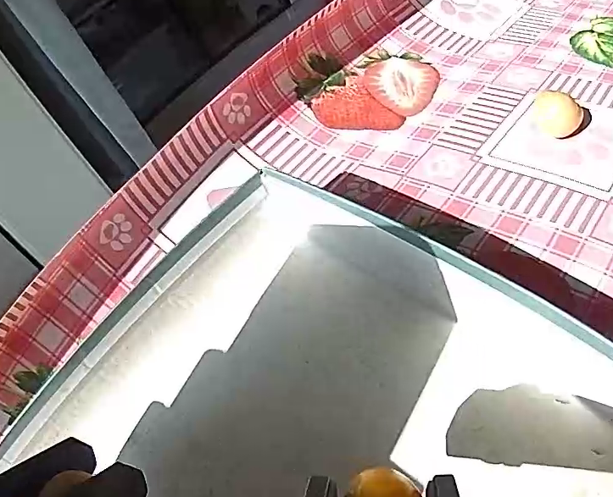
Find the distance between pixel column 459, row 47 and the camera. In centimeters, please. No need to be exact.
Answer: Pixel column 459, row 47 lies at roughly 33 centimeters from the camera.
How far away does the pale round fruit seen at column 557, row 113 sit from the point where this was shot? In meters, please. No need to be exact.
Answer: The pale round fruit seen at column 557, row 113 lies at roughly 0.23 meters from the camera.
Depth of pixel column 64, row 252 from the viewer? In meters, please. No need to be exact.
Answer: Pixel column 64, row 252 is at a depth of 0.24 meters.
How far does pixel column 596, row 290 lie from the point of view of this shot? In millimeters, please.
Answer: Relative to the camera, pixel column 596, row 290 sits at a depth of 176 millimeters.
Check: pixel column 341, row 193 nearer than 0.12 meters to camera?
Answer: No.
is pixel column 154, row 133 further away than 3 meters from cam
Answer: No.
